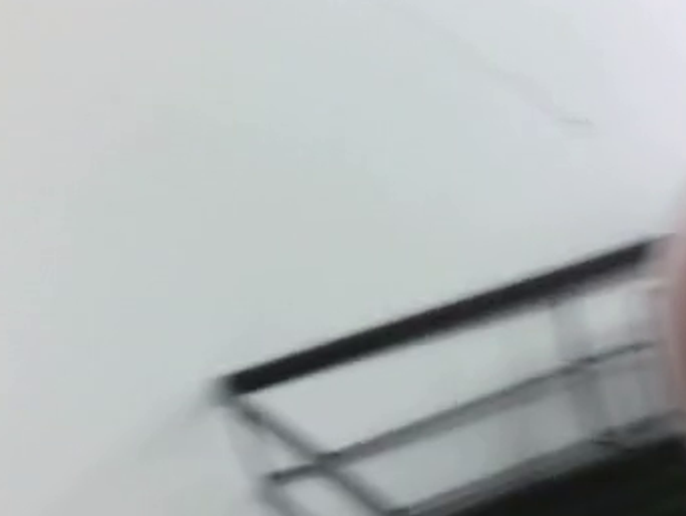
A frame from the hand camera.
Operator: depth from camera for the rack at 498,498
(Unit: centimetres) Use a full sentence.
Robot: Relative to the camera, the rack at 498,498 sits at a depth of 59.9 cm.
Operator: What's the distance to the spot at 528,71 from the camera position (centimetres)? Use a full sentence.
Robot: The spot at 528,71 has a depth from the camera of 58.2 cm.
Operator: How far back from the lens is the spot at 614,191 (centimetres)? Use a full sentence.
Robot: The depth of the spot at 614,191 is 61.5 cm.
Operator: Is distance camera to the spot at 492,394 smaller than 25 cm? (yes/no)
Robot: No
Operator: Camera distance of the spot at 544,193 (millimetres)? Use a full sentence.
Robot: In this image, the depth of the spot at 544,193 is roughly 598 mm.
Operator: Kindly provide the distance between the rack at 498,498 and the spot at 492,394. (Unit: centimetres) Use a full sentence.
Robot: The distance separating the rack at 498,498 and the spot at 492,394 is roughly 5.1 cm.
